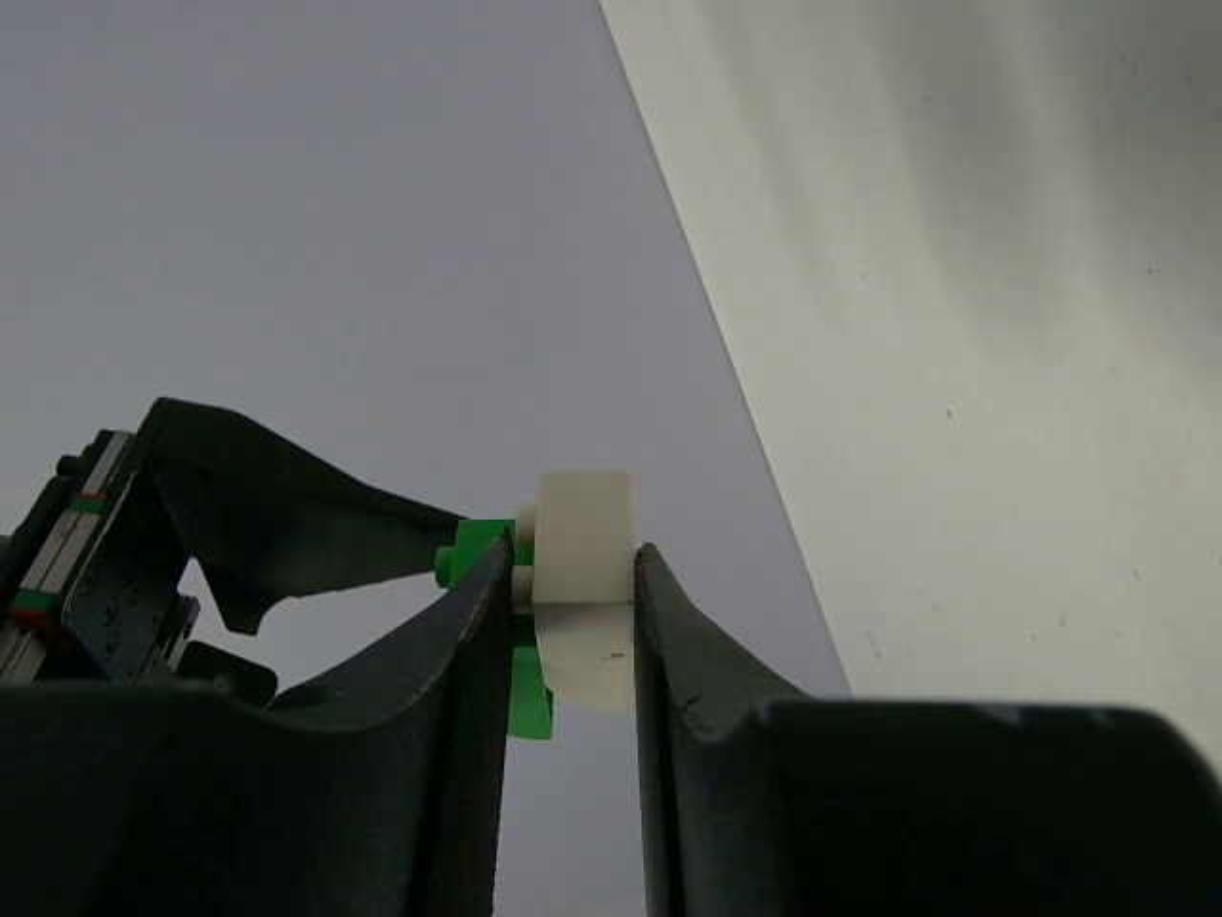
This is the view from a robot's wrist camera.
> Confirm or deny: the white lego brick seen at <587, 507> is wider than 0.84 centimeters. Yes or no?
Yes
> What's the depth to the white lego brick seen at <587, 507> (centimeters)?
14.8 centimeters
